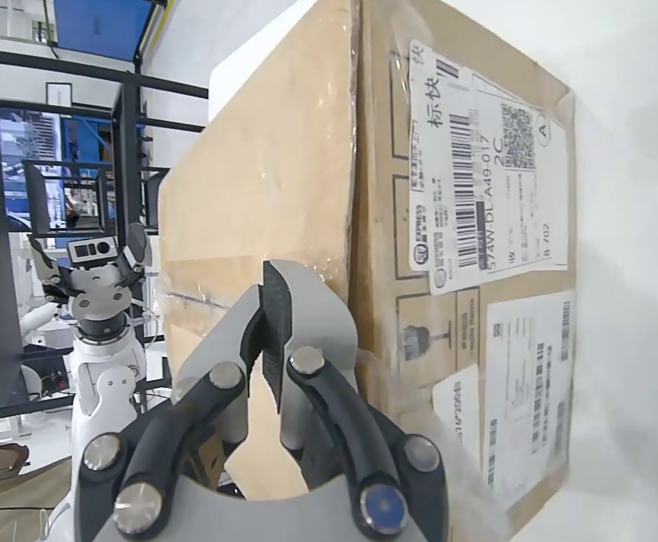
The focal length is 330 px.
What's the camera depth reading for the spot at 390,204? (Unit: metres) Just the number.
0.118

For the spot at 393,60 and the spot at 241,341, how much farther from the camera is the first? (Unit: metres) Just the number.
0.023

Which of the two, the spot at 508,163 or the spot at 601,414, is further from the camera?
spot at 601,414

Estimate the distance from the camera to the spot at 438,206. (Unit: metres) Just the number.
0.133

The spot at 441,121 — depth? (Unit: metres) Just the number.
0.131

